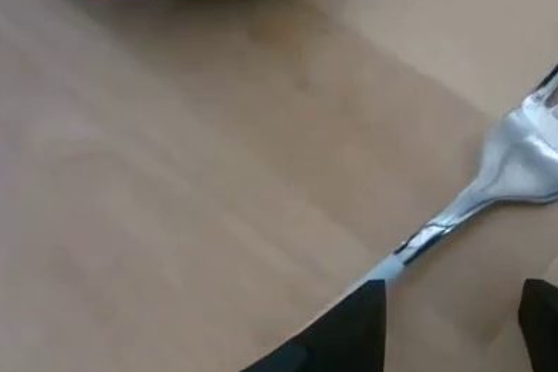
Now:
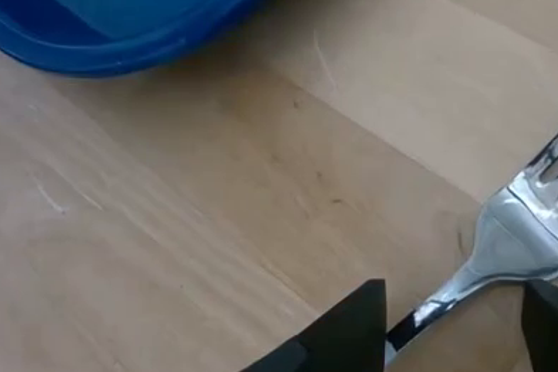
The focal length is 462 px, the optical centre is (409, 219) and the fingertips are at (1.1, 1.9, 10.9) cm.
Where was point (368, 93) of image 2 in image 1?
[391, 17]
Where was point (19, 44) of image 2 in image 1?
out of view
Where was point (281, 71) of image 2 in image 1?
out of view
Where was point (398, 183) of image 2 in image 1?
[416, 105]
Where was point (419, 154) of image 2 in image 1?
[437, 76]
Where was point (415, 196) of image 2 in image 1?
[430, 118]
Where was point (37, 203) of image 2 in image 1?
[62, 121]
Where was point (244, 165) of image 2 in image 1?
[268, 90]
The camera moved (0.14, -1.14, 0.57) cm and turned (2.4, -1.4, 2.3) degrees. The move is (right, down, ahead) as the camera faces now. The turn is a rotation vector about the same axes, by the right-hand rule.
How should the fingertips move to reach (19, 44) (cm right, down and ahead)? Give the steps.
Same point in image 1: out of view, so can't triangulate
Estimated depth ≈ 13.5 cm
Right of the camera ≈ -11.6 cm
Down from the camera ≈ -5.2 cm
From the fingertips = (right, down, depth) − fingertips = (-11.6, -5.2, 13.5) − (1.1, 1.9, 10.9) = (-12.7, -7.1, 2.6) cm
Is that point where the fingertips would close? no
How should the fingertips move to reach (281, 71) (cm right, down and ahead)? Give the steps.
Same point in image 1: out of view, so can't triangulate
Estimated depth ≈ 14.1 cm
Right of the camera = (x − centre x) × depth ÷ focal length = (281 − 409) × 14.1 ÷ 462 = -3.9 cm
Down from the camera = (y − centre y) × depth ÷ focal length = (71 − 219) × 14.1 ÷ 462 = -4.5 cm
From the fingertips = (right, down, depth) − fingertips = (-3.9, -4.5, 14.1) − (1.1, 1.9, 10.9) = (-5.0, -6.4, 3.2) cm
Is that point where the fingertips would close? no
